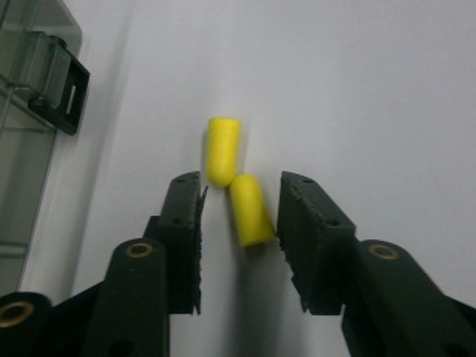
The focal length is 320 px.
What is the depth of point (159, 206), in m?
0.119
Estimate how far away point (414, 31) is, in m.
0.130
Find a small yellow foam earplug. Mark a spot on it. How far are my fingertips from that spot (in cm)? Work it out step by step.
Where the fingertips would meet: at (242, 197), depth ≈ 11.2 cm
Small yellow foam earplug: at (255, 229), depth ≈ 9.5 cm
Ahead = object depth - fingertip depth = 9.5 - 11.2 = -1.7 cm
Right of the fingertips ≈ 0.2 cm
Down from the fingertips ≈ 0.9 cm
Straight-line distance = √(ahead² + right² + down²) = √((-1.7)² + 0.2² + 0.9²) = 1.9 cm
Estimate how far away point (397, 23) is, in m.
0.131
